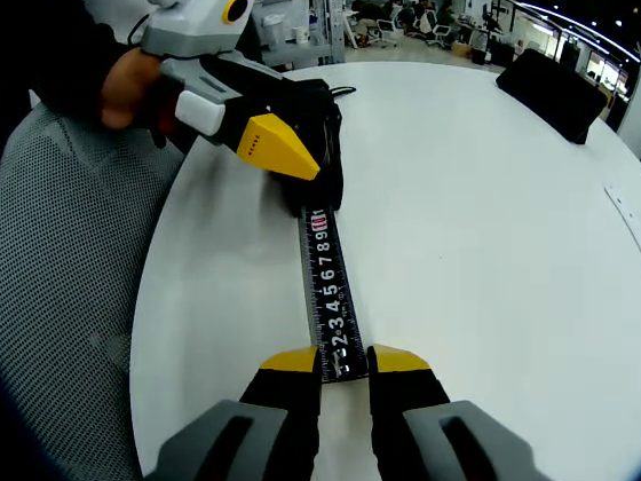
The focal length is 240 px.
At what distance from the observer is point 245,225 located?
7.38 inches

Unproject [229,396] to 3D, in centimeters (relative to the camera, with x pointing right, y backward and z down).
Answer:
(-5.6, -11.6, 9.3)

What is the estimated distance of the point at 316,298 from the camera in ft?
0.42

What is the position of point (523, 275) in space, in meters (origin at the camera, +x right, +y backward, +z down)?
(0.147, -0.130, 0.027)

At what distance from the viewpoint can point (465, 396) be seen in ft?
0.32

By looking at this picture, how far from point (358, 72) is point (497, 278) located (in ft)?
1.38

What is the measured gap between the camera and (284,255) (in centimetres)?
16.7

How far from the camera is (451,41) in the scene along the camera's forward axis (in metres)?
2.67

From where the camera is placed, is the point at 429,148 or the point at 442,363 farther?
the point at 429,148

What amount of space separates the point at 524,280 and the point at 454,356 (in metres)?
0.08

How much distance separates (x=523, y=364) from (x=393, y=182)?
0.17 metres

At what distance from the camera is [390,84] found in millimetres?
329

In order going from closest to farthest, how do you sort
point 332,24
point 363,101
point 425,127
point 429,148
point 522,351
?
point 522,351 → point 429,148 → point 425,127 → point 363,101 → point 332,24

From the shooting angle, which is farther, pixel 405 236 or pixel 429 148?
pixel 429 148

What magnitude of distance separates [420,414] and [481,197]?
0.19m

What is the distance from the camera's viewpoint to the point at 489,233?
0.15m

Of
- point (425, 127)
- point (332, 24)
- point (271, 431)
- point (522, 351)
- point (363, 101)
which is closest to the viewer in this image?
point (271, 431)

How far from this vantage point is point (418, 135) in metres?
0.23

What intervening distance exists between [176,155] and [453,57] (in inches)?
164.52

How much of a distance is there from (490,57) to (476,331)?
463.3 centimetres

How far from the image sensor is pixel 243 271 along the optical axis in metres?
0.16

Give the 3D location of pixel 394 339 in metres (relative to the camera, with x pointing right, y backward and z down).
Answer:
(0.041, -0.125, 0.057)
